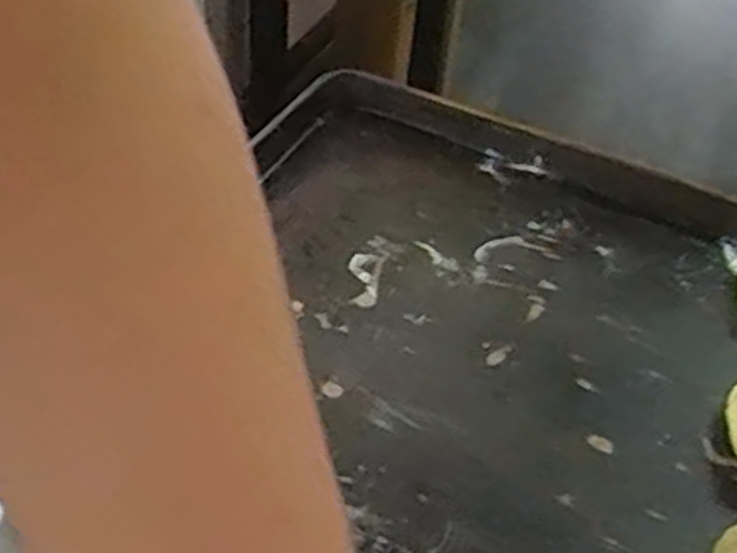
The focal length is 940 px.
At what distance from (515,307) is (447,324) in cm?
4.9

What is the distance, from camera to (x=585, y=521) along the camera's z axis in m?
0.477

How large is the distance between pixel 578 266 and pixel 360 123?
21.5 centimetres

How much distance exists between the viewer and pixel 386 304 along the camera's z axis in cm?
58.0

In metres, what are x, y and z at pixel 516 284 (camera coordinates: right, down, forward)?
(0.096, 0.005, 0.610)

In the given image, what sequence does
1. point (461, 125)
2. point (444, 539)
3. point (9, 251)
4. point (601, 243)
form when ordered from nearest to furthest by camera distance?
point (9, 251), point (444, 539), point (601, 243), point (461, 125)

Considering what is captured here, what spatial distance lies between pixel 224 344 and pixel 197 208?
34 millimetres

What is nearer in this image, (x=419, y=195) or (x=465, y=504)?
(x=465, y=504)

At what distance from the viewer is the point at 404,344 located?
1.833 feet

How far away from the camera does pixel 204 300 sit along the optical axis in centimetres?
23.4

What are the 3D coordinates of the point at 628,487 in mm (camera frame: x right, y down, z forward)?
(138, 111, 498)

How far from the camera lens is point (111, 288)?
225mm

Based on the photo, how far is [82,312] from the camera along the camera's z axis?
8.79 inches

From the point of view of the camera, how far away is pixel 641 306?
0.604 meters

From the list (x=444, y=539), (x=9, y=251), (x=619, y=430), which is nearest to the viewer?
(x=9, y=251)

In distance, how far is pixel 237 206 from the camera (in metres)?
0.240

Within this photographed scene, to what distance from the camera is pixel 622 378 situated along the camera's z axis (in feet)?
1.830

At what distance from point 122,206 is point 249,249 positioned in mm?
34

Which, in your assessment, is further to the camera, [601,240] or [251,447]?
[601,240]

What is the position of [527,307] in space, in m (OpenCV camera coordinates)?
(0.101, 0.020, 0.595)

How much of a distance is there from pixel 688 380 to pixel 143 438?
40.9 centimetres

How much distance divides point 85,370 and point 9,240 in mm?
34

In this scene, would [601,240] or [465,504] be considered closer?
[465,504]
